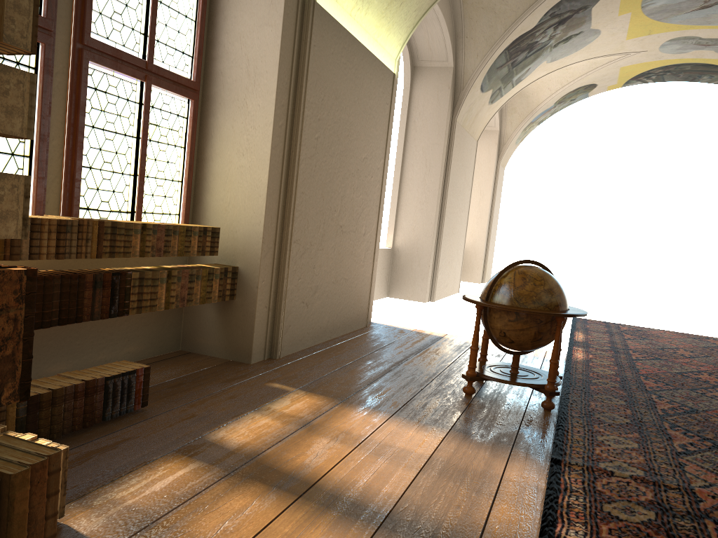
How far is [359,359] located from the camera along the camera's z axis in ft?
24.6

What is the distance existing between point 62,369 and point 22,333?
300cm

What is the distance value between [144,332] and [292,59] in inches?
129

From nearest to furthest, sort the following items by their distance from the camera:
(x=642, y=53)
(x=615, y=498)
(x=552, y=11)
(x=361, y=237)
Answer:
(x=615, y=498) → (x=361, y=237) → (x=552, y=11) → (x=642, y=53)

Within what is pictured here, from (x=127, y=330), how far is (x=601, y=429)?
458cm

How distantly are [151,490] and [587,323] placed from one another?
11533 mm

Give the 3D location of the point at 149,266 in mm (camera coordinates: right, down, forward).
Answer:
(-1928, -137, 5726)

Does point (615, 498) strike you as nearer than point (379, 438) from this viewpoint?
Yes

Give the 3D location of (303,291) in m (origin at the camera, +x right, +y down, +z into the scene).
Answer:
(-0.67, 0.12, 7.50)

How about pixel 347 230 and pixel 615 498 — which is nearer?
pixel 615 498

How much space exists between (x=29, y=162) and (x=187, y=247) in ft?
4.92

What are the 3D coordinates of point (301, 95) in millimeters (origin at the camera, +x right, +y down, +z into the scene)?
(-624, -2032, 6792)

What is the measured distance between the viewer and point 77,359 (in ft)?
18.2

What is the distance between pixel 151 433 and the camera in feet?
14.4

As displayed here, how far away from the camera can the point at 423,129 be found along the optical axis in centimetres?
1390

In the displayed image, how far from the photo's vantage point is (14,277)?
2.59 meters

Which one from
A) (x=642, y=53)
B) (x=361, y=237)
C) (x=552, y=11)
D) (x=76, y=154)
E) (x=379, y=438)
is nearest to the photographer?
(x=379, y=438)

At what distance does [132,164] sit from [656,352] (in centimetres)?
868

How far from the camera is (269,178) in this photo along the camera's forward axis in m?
6.54

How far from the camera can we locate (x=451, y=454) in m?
4.62

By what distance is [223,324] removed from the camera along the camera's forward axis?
6.79m

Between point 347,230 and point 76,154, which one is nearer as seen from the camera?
point 76,154

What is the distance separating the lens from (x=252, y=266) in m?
6.63
